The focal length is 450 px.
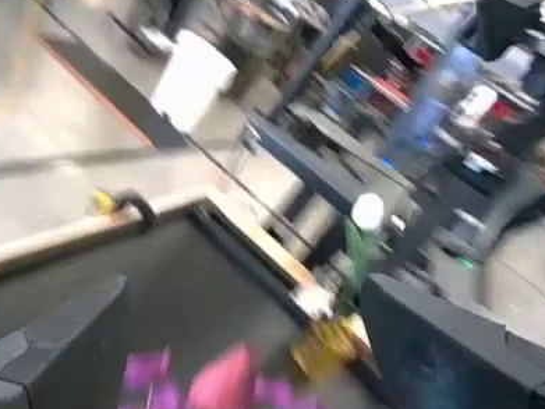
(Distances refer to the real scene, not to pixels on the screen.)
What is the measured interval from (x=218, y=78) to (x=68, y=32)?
5.012 ft

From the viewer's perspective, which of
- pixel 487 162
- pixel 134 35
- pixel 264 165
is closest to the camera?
pixel 487 162

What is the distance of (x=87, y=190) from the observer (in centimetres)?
220.2

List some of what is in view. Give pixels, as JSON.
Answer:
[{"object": "purple flowers", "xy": [205, 391]}]

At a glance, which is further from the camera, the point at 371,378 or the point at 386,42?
the point at 386,42

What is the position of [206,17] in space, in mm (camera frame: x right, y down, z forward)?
(-725, -2039, 4909)

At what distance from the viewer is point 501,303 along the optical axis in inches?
179.20

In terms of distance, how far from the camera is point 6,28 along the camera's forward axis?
120.62 inches

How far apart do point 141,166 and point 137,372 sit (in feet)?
7.459

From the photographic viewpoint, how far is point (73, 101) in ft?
9.310

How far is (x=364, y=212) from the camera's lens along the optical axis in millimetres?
650

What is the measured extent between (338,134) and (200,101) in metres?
2.146

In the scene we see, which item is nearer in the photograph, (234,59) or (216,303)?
(216,303)

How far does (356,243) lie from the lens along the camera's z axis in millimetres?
686

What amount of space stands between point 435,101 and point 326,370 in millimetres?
758

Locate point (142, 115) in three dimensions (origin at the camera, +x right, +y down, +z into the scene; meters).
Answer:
(-0.966, -0.663, 3.271)

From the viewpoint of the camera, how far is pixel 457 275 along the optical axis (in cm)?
142.6

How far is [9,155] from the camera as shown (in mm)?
2036
